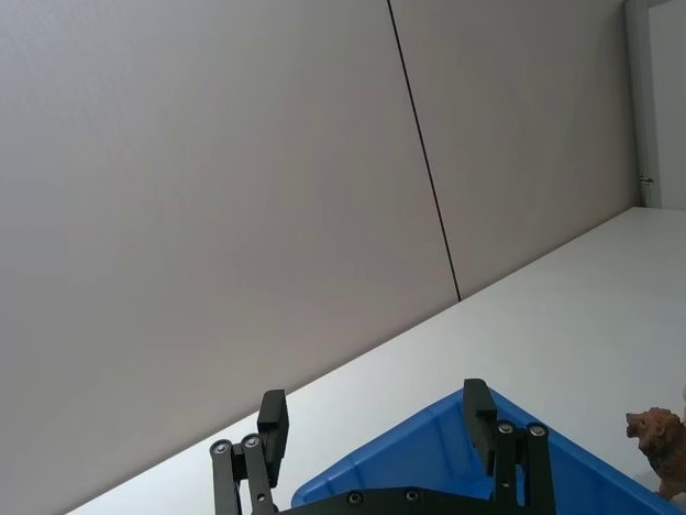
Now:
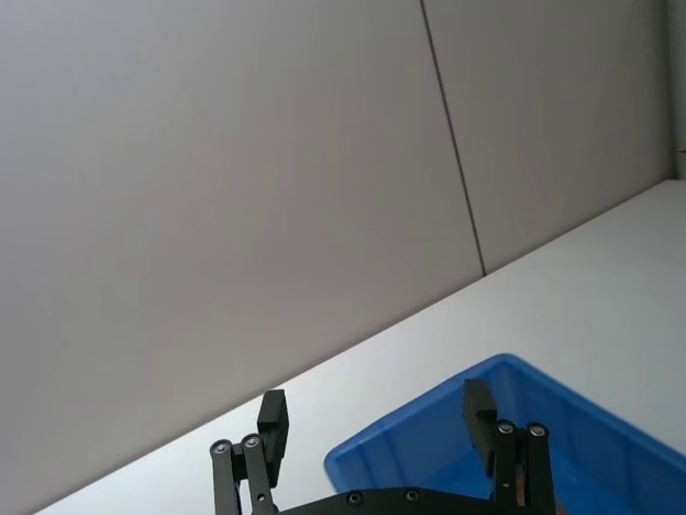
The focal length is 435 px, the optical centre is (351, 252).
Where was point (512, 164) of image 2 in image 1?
[486, 190]
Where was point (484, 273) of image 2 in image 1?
[459, 298]
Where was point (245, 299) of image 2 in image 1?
[216, 326]
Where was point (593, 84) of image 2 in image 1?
[562, 114]
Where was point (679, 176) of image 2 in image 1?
[646, 204]
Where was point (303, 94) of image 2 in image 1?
[279, 119]
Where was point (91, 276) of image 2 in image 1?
[53, 302]
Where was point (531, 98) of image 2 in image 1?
[504, 127]
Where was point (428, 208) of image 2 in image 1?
[403, 233]
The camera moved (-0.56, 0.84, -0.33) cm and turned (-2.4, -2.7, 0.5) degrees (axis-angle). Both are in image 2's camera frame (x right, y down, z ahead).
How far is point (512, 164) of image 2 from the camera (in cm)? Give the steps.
Match in image 1: (486, 190)
Lens distortion: small
Corrected for the turn = (486, 190) rotated by (2.4, 2.7, -0.5) degrees = (509, 169)
Shift in y = 169 - 164 = 5 px, too small to triangulate
Depth: about 62.8 cm
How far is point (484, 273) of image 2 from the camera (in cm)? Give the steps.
Match in image 1: (459, 298)
Lens distortion: small
Corrected for the turn = (459, 298) rotated by (2.4, 2.7, -0.5) degrees = (481, 279)
Shift in y = 279 - 273 = 6 px, too small to triangulate
Depth: about 64.5 cm
